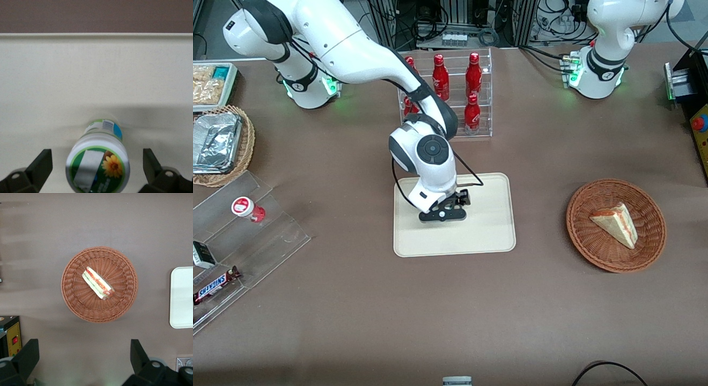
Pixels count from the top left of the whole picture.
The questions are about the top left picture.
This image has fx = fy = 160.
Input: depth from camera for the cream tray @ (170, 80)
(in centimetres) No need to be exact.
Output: 19 cm
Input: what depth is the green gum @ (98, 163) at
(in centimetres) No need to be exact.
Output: 13 cm
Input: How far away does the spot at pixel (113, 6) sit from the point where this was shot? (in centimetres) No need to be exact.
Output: 20 cm
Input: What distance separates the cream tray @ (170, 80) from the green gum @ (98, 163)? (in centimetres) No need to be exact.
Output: 14 cm
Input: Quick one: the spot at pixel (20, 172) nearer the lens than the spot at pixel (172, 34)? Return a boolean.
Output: true
